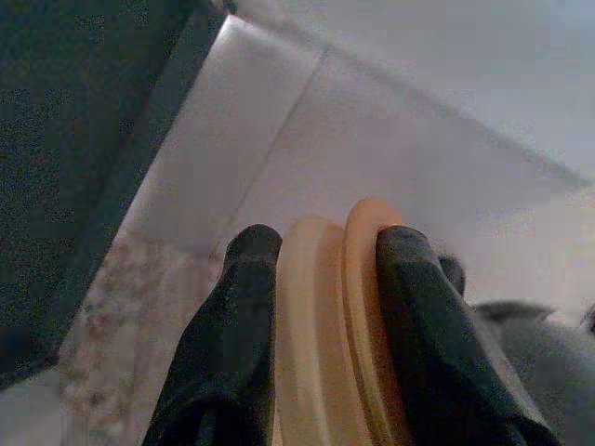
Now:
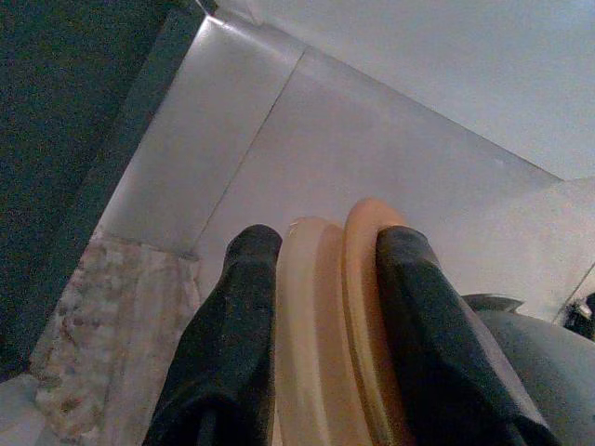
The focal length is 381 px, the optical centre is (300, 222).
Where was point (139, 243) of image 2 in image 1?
[162, 243]
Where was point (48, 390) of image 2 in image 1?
[76, 386]
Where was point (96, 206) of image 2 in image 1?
[120, 206]
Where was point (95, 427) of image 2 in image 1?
[120, 421]
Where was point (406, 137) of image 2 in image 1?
[428, 138]
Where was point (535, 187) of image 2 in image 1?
[560, 189]
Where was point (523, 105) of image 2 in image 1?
[553, 108]
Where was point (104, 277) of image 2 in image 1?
[128, 276]
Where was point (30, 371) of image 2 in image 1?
[57, 366]
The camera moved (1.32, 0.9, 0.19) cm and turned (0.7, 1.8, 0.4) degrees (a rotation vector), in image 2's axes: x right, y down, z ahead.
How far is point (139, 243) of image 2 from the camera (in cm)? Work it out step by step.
In image 1: (162, 243)
Lens distortion: small
Corrected for the turn = (162, 243) rotated by (-0.7, -1.8, -0.4) degrees = (148, 249)
Parallax in x = 148 - 139 = 9 px, too small to triangulate
Depth by eye ≈ 58.6 cm
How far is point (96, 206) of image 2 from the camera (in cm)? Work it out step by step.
In image 1: (120, 206)
Lens distortion: small
Corrected for the turn = (120, 206) rotated by (-0.7, -1.8, -0.4) degrees = (105, 212)
Parallax in x = 105 - 96 = 9 px, too small to triangulate
Depth by eye ≈ 58.8 cm
